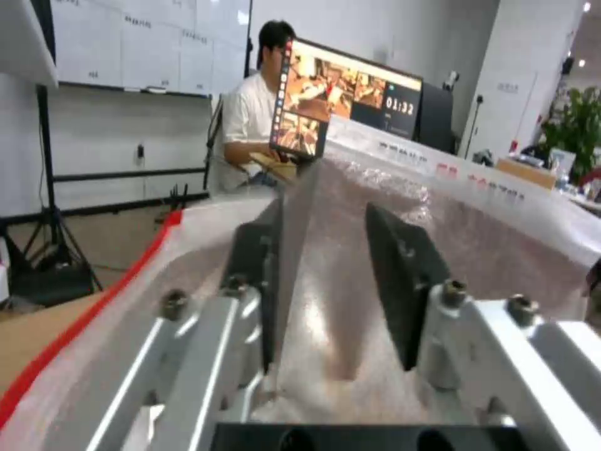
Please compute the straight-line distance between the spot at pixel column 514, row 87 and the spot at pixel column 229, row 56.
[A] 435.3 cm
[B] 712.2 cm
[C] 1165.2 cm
[A] 435.3 cm
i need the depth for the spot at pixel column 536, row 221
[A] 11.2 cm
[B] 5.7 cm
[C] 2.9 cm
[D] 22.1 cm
[D] 22.1 cm
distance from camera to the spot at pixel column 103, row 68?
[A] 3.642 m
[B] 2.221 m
[B] 2.221 m
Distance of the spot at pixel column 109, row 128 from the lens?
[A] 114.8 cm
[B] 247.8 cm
[B] 247.8 cm
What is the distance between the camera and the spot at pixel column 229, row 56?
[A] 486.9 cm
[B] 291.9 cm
[B] 291.9 cm
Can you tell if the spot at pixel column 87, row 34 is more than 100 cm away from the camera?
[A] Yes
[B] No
[A] Yes
